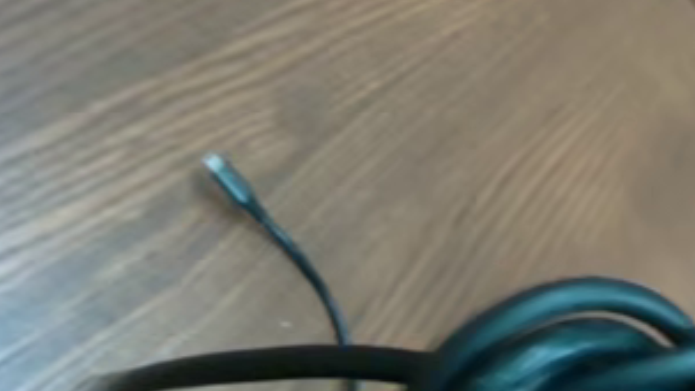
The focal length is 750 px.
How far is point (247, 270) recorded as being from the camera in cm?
39.2

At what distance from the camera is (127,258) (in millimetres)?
365

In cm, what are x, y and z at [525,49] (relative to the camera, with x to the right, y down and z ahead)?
(14.1, -11.6, 58.3)

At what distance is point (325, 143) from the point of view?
1.469 ft

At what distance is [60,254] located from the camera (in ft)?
1.156

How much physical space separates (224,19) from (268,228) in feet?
0.416

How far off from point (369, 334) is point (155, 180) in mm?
136

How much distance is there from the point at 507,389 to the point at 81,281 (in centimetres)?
29.7

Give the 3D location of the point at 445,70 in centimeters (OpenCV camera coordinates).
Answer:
(6.9, -8.8, 52.6)

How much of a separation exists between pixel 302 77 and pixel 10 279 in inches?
7.72

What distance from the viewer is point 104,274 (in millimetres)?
358

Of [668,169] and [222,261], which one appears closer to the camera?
[222,261]

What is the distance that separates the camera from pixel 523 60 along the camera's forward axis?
0.575m

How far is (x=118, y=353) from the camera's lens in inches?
13.65

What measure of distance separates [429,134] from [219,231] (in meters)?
0.165

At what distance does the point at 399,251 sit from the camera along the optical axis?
1.458ft

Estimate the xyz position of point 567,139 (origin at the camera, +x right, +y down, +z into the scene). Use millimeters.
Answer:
(170, -44, 565)

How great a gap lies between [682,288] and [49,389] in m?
0.461

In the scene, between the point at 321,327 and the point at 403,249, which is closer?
the point at 321,327

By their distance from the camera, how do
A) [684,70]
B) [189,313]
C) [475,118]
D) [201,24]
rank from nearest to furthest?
[189,313] → [201,24] → [475,118] → [684,70]

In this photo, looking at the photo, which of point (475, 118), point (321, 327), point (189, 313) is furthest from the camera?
point (475, 118)

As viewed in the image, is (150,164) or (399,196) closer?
(150,164)

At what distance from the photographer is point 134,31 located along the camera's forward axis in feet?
1.363
